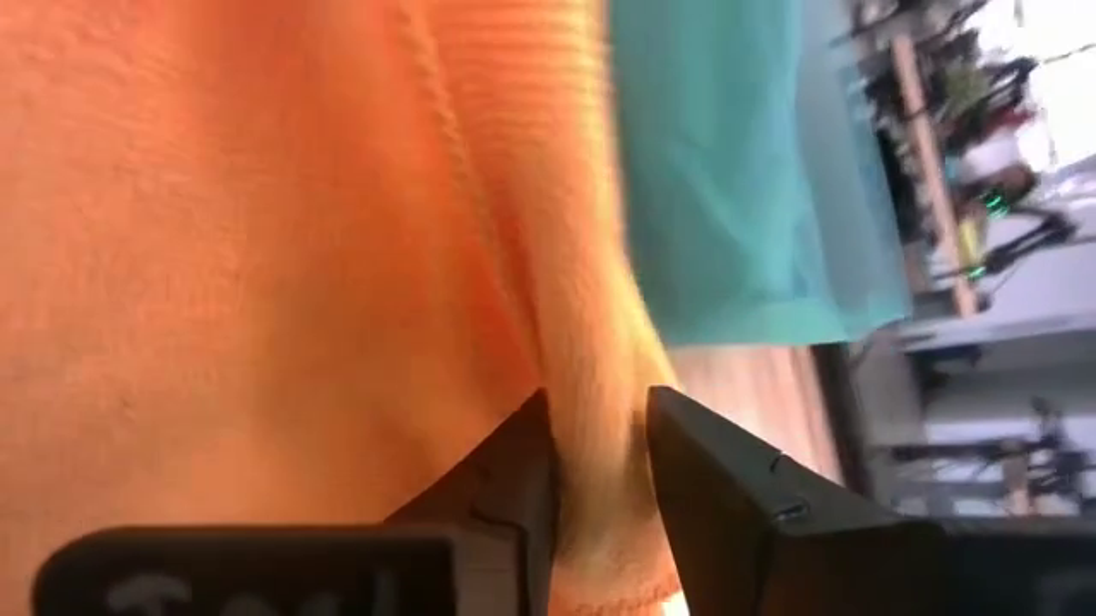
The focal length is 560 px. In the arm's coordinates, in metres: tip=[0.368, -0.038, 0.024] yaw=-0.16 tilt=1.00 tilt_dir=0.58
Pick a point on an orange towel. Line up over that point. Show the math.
Orange towel: pixel (596, 370)
Where the gripper would land: (462, 413)
Error right in the picture ~ -0.015 m (measured in the arm's xy plane; from this camera angle, the point appears right of the landing spot)
Error up in the picture ~ 0.005 m
Picture right, in the arm's axes = (cos(yaw), sin(yaw)) = (cos(-0.16), sin(-0.16)) = (0.987, -0.159)
Picture up, in the arm's axes = (-sin(yaw), cos(yaw)) = (0.159, 0.987)
Move = error right * picture right + error up * picture up = -0.015 * (0.987, -0.159) + 0.005 * (0.159, 0.987) = (-0.014, 0.007) m
Goal = tip + move = (0.368, -0.038) + (-0.014, 0.007) = (0.354, -0.031) m
Distance to move = sqrt((-0.014)**2 + 0.007**2) = 0.016 m
Lined up already (within 0.02 m)? 0.016 < 0.02, so yes
